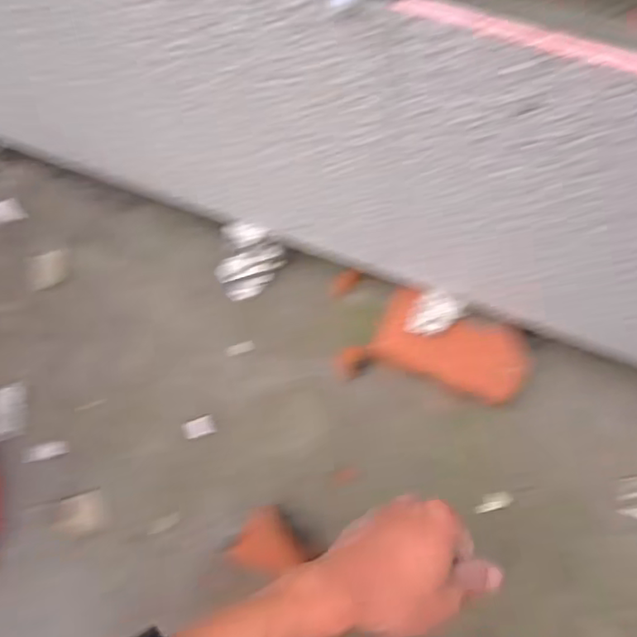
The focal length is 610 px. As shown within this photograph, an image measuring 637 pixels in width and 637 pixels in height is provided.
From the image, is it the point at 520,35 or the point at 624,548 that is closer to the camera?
the point at 520,35

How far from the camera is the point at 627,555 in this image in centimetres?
53.7

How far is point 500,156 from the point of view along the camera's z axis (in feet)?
1.14

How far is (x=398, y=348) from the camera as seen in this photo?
0.57 metres

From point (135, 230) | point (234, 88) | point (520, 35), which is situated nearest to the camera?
point (520, 35)

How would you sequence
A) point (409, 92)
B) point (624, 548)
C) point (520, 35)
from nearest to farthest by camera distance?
point (520, 35), point (409, 92), point (624, 548)

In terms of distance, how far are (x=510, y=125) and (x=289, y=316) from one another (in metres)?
0.34

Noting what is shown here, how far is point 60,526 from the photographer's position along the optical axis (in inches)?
22.21

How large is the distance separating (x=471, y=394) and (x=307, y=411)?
0.16m

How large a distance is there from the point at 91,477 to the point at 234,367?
0.17 m

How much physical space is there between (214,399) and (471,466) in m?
0.26

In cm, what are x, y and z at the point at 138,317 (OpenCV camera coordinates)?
(-19.0, -0.1, 64.1)

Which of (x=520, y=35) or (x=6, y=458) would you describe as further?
(x=6, y=458)

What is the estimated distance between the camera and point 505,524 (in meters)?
0.56

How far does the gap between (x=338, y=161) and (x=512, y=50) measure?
0.16m

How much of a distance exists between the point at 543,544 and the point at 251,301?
36.2 cm

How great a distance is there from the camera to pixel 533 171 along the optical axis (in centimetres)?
34.9

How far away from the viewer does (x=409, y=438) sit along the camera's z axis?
0.59 meters

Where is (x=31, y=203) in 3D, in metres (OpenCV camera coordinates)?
(-0.320, -0.128, 0.679)

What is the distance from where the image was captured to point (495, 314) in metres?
0.54

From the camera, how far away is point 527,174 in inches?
13.90

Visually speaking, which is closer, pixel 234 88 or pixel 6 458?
pixel 234 88

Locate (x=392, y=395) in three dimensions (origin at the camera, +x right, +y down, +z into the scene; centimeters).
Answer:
(7.3, 7.6, 59.7)
